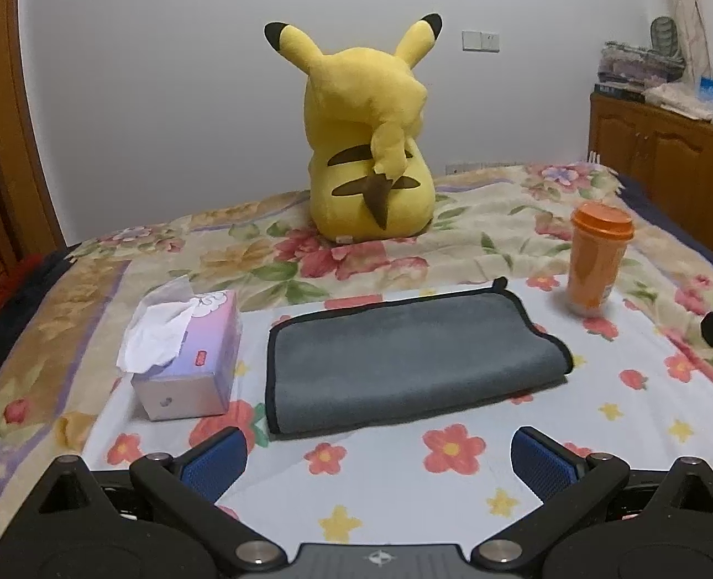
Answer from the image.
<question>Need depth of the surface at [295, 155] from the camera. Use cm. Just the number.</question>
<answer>163.2</answer>
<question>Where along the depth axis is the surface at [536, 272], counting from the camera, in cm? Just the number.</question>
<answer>60.1</answer>
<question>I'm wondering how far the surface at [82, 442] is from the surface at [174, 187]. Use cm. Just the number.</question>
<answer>146.2</answer>
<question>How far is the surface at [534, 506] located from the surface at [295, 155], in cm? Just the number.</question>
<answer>159.7</answer>
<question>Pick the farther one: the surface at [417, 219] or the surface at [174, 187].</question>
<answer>surface at [174, 187]</answer>
